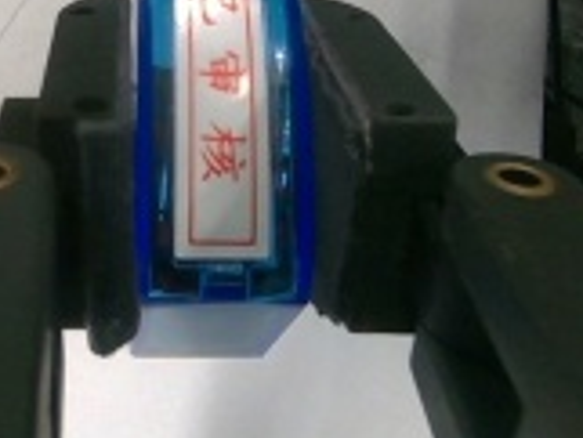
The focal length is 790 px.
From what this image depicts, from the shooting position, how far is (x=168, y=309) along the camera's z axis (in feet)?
0.327

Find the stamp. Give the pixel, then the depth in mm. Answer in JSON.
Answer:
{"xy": [222, 124], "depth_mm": 98}

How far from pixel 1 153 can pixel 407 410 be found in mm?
180

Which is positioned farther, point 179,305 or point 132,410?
point 132,410

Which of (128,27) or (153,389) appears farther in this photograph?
(153,389)

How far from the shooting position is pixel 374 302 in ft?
0.318

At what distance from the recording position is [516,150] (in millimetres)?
303

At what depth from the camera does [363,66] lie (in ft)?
0.316

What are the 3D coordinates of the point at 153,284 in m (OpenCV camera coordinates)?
(-0.017, 0.008, 0.098)

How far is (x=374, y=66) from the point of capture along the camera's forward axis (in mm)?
97

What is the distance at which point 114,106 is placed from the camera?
0.276 ft

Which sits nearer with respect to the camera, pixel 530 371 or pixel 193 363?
pixel 530 371

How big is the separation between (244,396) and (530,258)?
6.42 inches

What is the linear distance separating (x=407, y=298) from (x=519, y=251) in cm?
2.5

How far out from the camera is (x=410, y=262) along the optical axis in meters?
0.094

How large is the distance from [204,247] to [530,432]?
4.4 cm

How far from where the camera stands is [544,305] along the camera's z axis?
2.66 inches

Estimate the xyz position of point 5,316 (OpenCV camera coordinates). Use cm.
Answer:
(-2.2, 0.8, 5.9)
